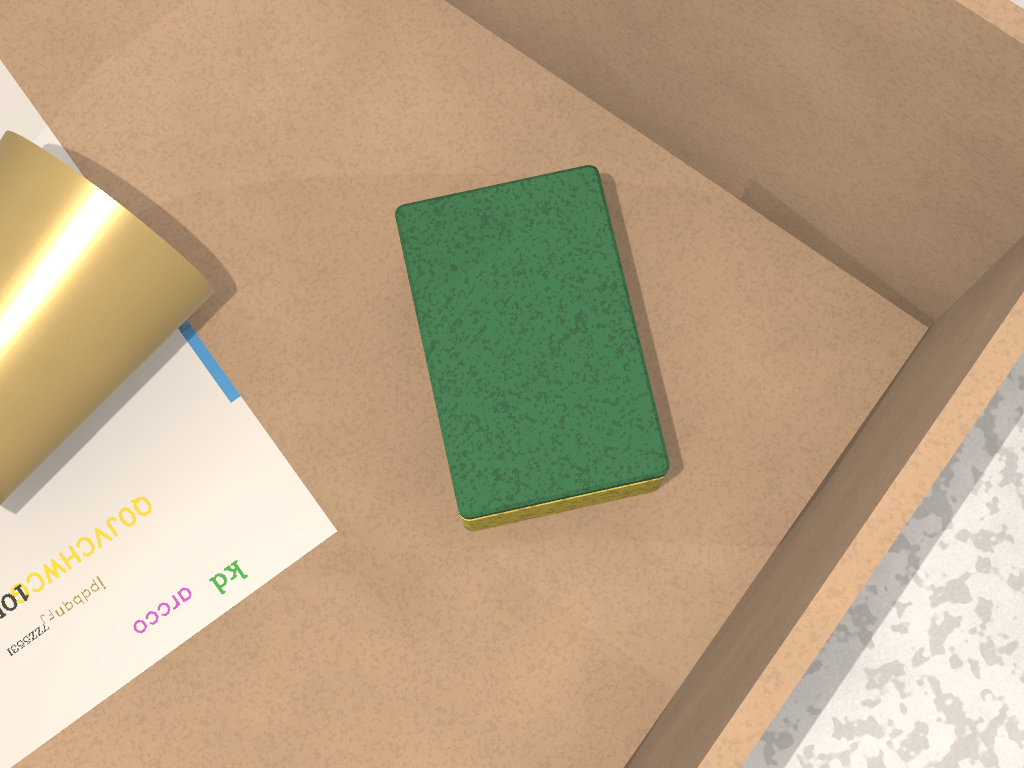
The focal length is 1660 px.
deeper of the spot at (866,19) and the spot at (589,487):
the spot at (589,487)
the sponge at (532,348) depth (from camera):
43.6 cm
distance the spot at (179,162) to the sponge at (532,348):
12.6 cm
